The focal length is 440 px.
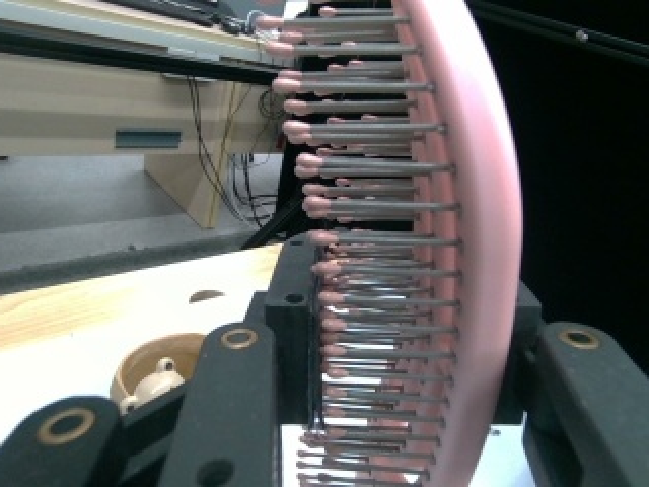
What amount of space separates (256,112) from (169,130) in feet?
1.138

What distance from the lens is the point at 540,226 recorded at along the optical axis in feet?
3.623

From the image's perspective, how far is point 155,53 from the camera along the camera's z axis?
1017mm

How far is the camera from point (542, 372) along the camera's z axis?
7.0cm

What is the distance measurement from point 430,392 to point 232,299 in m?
0.423

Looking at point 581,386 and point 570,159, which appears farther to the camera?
point 570,159

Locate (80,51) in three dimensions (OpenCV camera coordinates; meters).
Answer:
(-0.504, -0.395, 0.916)

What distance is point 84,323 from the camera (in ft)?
1.379

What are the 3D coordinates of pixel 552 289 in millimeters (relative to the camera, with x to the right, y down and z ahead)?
(583, 117, 1104)

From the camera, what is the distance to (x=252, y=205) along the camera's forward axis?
76.32 inches

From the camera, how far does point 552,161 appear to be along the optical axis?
1061 millimetres

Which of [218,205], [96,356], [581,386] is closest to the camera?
[581,386]

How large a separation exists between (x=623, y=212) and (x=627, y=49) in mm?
346

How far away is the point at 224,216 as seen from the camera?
1.910 m

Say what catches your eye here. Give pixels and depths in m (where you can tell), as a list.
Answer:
- brush [477,203]: 0.067 m
- cup [155,370]

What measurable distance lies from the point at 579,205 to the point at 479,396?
3.683ft

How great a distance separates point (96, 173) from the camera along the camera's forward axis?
1944mm

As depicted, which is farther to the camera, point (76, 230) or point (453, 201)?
point (76, 230)
